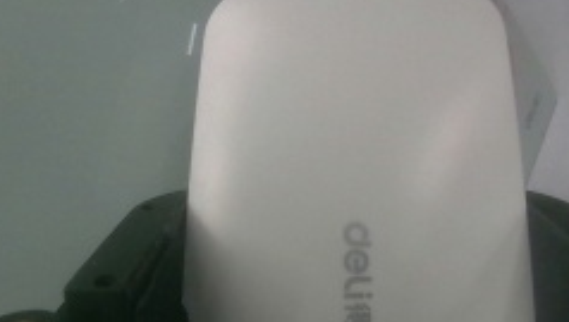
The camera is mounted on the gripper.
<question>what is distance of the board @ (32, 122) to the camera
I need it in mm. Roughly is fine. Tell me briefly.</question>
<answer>113 millimeters from the camera.</answer>
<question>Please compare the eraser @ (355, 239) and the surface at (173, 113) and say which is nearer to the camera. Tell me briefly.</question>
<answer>The eraser @ (355, 239) is nearer.</answer>
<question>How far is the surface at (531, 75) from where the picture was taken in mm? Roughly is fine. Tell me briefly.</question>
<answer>Close to 239 millimeters.</answer>
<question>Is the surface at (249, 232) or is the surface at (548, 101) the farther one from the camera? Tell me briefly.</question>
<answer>The surface at (548, 101) is further.</answer>
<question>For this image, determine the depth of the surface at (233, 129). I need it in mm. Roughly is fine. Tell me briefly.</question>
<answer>The surface at (233, 129) sits about 88 millimeters away.</answer>
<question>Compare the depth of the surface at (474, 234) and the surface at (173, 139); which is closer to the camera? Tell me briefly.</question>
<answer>The surface at (474, 234).</answer>
